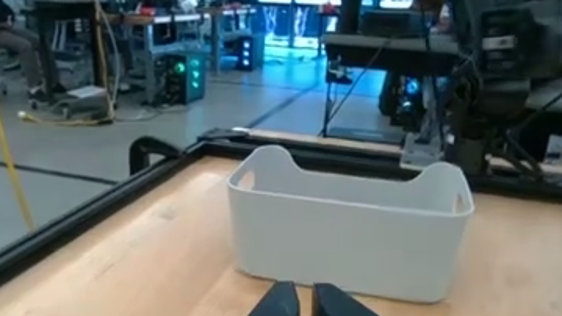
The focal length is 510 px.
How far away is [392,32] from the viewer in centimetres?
113.5

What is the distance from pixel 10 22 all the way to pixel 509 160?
4225 millimetres

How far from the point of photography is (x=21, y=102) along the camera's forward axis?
4430 mm

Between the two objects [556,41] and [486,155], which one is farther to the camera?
[486,155]

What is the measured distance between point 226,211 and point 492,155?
367 mm

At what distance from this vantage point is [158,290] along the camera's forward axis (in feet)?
1.323

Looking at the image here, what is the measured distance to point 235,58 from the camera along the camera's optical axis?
195.50 inches

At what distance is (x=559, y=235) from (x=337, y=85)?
775 mm

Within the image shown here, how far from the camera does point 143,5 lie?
4381 mm

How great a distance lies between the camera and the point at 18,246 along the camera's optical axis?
426 mm

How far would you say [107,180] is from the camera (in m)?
2.924

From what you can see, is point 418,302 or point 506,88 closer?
point 418,302

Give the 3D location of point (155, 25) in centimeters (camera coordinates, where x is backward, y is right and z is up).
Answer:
(-451.3, -110.2, 114.7)

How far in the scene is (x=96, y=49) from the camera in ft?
13.700

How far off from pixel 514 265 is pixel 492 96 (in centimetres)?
23.3

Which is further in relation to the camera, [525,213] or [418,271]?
[525,213]

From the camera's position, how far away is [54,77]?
4120mm

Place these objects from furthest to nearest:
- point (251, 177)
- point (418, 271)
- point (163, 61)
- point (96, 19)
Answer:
point (163, 61)
point (96, 19)
point (251, 177)
point (418, 271)

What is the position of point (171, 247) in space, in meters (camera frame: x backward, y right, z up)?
(-0.473, -0.105, -0.086)

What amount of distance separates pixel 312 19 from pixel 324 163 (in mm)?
4290

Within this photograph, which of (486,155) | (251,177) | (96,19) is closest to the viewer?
(251,177)

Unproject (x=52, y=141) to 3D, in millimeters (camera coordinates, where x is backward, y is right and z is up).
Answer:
(-3603, -1653, 118)

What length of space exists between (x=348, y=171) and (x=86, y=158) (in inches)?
114.45
